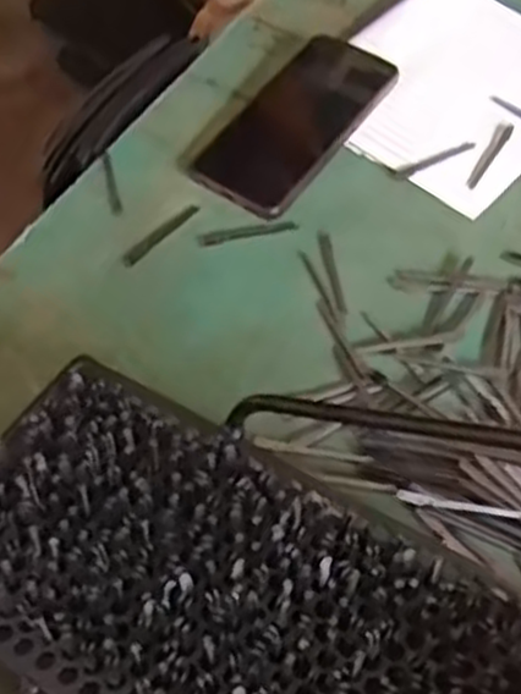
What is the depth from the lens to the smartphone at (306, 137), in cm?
65.0
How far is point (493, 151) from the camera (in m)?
0.646
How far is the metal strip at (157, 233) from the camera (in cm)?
61.0
